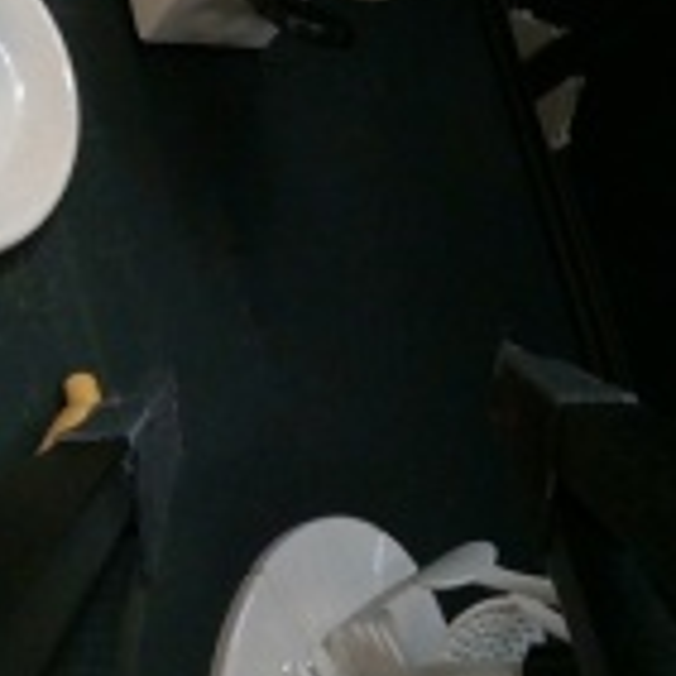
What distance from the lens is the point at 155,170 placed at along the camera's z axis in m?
0.356

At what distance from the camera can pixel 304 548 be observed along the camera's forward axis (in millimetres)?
363

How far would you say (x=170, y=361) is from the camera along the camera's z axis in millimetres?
339

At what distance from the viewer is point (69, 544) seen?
9.1 centimetres

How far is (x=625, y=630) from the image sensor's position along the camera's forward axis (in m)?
0.114
